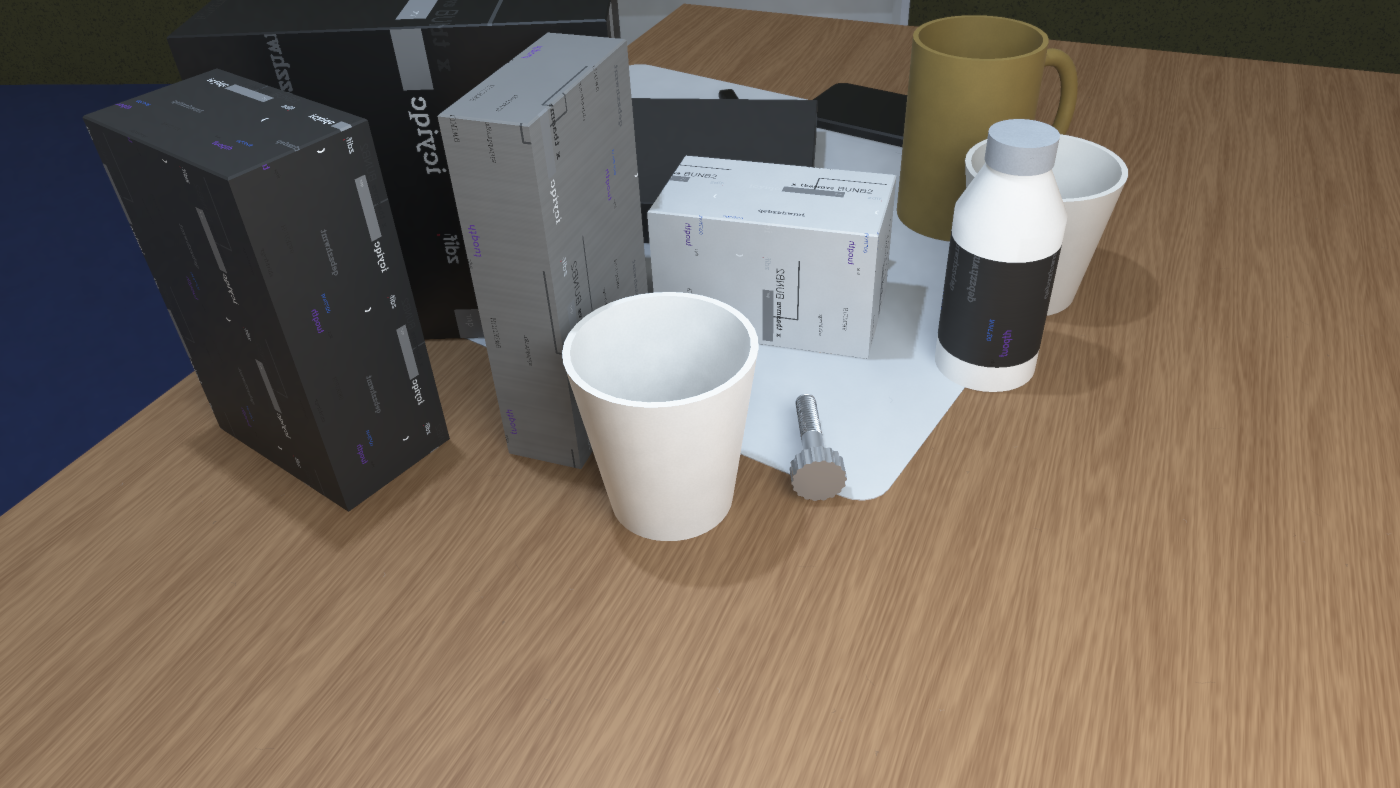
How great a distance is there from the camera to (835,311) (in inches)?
19.88

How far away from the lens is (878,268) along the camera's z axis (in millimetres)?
499

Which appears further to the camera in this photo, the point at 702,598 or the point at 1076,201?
the point at 1076,201

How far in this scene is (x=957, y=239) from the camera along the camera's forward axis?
46.1 centimetres

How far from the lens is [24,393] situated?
1.910 metres

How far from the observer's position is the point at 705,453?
1.276 feet

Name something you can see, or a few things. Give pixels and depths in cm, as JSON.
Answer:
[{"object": "box", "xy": [279, 274], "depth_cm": 37.3}, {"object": "bolt", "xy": [815, 461], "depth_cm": 42.4}]

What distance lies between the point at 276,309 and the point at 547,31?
0.562ft

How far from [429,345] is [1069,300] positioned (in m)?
0.350

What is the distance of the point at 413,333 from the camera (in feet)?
1.436

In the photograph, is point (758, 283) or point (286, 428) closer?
point (286, 428)

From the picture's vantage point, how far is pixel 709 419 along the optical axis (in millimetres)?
376

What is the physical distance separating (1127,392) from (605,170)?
10.83 inches

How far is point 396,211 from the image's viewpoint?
0.498 metres

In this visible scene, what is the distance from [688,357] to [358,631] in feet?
0.572

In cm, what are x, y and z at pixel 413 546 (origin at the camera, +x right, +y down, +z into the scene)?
(-12.3, 6.5, 42.7)

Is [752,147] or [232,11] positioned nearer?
[232,11]

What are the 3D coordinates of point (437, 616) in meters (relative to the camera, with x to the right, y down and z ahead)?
(-0.104, 0.089, 0.397)
